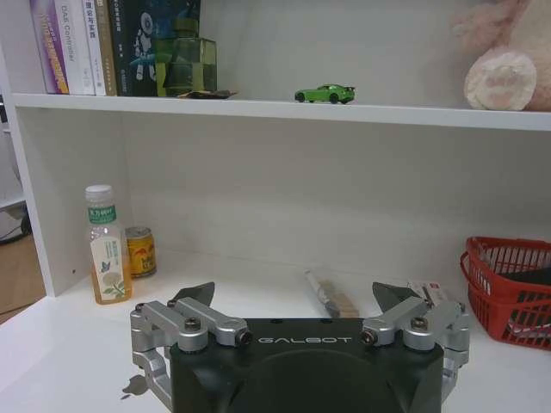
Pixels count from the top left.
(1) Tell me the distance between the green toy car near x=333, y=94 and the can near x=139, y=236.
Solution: around 446 millimeters
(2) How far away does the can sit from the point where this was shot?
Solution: around 648 millimeters
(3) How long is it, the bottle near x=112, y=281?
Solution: around 205 millimeters
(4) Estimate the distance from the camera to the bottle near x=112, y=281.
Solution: around 574 millimeters
